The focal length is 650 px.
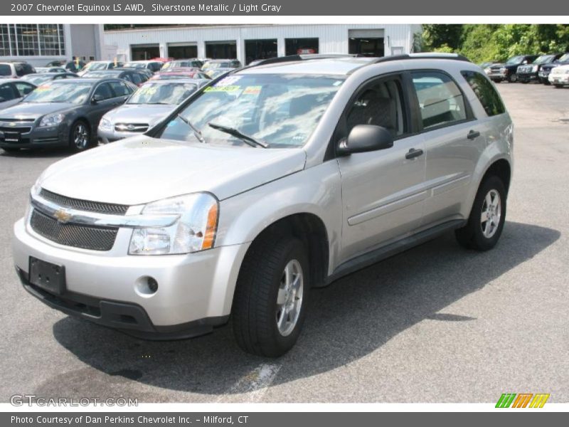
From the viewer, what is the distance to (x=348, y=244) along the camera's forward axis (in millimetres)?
4688

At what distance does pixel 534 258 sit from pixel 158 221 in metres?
4.19

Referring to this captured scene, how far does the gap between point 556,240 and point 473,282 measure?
184 centimetres

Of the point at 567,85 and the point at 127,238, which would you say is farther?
the point at 567,85

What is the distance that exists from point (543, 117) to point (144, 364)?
20.6 meters

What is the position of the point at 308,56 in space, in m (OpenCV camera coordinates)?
(0.21, -1.41, 5.86)

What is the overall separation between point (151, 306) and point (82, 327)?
4.47 feet

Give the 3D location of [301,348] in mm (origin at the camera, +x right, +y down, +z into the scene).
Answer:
(112, 904, 4383)

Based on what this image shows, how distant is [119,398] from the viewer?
12.2 feet

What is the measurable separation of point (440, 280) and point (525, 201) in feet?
12.3

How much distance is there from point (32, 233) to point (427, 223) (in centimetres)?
317

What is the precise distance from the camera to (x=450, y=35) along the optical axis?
244 feet

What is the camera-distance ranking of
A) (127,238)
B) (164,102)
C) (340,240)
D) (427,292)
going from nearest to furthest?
(127,238) → (340,240) → (427,292) → (164,102)

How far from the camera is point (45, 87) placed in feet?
50.0

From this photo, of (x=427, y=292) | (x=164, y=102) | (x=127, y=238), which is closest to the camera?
(x=127, y=238)

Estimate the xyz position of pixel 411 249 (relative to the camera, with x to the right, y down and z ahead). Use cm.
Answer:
(129, 37, 666)

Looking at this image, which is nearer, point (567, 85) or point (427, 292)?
point (427, 292)

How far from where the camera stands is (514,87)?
128 feet

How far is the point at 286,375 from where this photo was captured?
157 inches

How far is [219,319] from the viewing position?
376cm

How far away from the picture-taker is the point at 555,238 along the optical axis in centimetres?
707

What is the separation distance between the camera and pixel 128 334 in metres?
3.82
